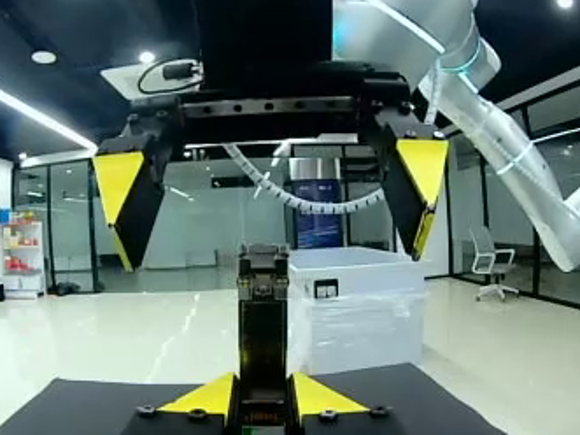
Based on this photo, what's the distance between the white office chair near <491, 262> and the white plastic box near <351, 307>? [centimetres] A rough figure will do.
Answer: 292
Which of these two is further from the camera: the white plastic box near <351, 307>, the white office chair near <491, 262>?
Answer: white office chair
